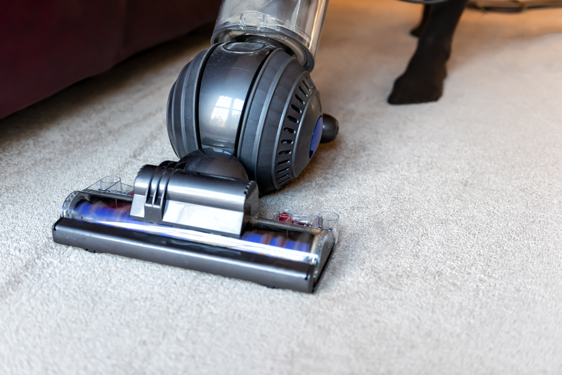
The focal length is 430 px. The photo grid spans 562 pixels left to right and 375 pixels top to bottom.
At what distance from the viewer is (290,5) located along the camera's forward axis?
2.55ft

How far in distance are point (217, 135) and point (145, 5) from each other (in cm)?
74

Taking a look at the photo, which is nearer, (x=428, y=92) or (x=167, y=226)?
(x=167, y=226)

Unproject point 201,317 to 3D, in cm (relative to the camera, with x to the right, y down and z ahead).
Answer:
(-10, 16, 54)

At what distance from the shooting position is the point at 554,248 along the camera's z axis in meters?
0.69

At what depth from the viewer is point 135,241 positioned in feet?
1.97

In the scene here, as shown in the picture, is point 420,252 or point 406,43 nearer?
point 420,252

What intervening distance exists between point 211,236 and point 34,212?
356 millimetres

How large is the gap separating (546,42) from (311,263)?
1804 millimetres

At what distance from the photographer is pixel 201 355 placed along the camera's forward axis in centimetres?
49

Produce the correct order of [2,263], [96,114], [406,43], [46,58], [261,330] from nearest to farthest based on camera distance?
[261,330] → [2,263] → [46,58] → [96,114] → [406,43]

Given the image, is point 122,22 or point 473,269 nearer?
point 473,269

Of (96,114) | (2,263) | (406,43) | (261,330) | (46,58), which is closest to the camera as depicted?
(261,330)

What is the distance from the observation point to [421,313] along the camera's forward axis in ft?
1.83

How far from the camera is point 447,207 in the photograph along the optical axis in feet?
2.61

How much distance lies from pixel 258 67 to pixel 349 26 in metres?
1.51

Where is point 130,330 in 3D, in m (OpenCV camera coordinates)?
(-0.18, 0.17, 0.52)

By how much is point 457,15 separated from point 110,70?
1136 millimetres

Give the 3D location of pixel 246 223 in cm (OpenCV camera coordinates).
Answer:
(-5, 5, 61)

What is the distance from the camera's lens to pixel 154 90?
4.23 ft

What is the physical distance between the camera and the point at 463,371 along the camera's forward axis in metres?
0.48

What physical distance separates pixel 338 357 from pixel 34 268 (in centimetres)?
44

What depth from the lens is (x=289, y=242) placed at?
1.94 feet
